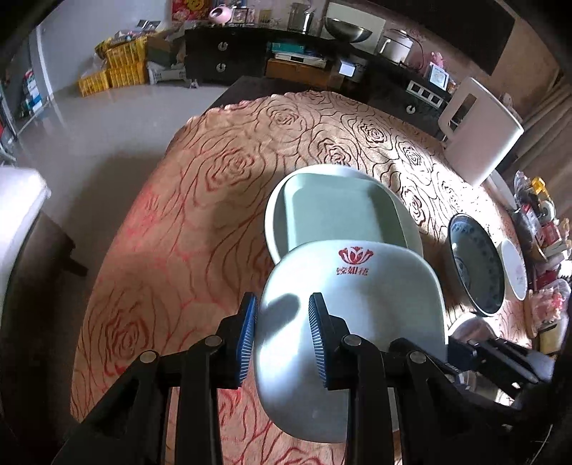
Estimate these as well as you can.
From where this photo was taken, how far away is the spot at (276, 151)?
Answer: Around 11.2 in.
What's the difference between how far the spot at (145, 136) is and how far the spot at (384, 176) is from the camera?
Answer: About 21.3 in further away.
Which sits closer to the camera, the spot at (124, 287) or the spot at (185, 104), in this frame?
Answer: The spot at (124, 287) is closer to the camera.
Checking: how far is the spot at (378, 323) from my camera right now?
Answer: Roughly 5.2 in.
